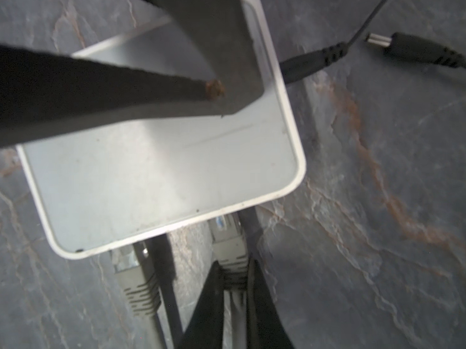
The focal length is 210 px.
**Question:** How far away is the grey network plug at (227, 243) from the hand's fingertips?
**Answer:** 19 millimeters

